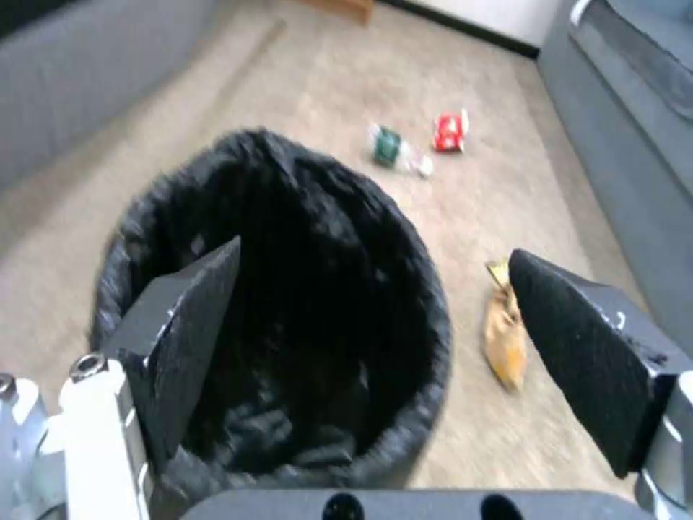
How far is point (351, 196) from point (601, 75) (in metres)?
1.16

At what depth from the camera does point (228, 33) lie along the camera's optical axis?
3.681ft

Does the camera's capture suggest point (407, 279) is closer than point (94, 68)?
Yes

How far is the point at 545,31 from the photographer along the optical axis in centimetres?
161.8

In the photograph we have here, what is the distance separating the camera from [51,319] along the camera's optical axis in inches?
19.15

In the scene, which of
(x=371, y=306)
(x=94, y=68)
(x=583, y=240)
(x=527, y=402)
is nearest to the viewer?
(x=371, y=306)

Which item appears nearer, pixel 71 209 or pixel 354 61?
pixel 71 209

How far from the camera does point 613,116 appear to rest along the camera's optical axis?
1.00 m

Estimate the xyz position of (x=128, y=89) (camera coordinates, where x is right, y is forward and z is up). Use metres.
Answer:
(-0.479, 0.772, 0.283)

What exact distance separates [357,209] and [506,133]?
3.274 feet

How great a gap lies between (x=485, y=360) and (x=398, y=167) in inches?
17.06

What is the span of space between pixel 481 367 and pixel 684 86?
0.72 metres

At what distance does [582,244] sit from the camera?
2.894 ft

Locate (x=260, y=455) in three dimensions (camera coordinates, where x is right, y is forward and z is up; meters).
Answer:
(-0.102, 0.422, -0.176)

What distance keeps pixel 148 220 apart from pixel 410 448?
22.7 cm

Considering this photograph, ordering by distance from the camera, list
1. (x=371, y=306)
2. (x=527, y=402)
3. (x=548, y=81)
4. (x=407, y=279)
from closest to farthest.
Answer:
(x=407, y=279) → (x=371, y=306) → (x=527, y=402) → (x=548, y=81)

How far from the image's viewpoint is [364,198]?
0.35m

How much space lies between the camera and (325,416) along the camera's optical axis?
422 millimetres

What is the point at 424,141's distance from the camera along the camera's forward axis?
1002 millimetres

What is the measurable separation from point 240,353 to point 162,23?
69.4 cm

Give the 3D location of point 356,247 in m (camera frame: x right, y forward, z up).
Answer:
(0.011, 0.363, 0.010)

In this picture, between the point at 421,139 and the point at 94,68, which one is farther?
the point at 421,139

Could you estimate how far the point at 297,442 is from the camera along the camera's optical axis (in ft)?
1.39
